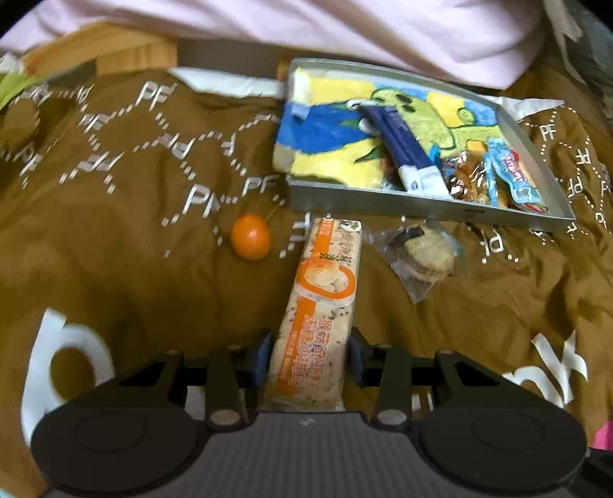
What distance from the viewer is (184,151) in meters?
0.225

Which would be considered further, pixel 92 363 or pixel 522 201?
pixel 522 201

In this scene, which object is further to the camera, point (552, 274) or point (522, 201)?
point (522, 201)

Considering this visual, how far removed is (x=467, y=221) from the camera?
0.814 ft

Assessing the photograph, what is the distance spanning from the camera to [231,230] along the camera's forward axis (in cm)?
19.8

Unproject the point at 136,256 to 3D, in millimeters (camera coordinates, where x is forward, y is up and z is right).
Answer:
(162, 6, -113)

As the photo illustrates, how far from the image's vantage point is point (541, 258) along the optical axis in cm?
22.6

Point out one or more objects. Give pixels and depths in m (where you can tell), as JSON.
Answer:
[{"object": "orange bar", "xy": [320, 318], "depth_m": 0.136}, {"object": "clear-wrapped brown snack", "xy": [465, 180]}, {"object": "tray", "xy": [421, 208], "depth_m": 0.229}, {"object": "light blue packet", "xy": [513, 174], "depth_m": 0.247}, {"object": "dark blue tube", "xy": [398, 147], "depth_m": 0.254}]

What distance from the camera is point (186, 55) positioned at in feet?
0.937

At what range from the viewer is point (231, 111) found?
289 millimetres

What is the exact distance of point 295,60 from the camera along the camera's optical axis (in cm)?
31.4

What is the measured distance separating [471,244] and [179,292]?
0.253 m

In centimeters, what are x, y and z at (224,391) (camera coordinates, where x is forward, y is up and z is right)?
(6.9, -3.4, -2.3)

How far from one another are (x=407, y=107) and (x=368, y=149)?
0.131 meters

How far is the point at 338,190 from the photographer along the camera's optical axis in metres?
0.207

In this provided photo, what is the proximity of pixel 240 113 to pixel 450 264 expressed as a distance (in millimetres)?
275

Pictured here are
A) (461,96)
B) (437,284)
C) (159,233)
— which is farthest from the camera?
(461,96)

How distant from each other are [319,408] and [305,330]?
0.124ft
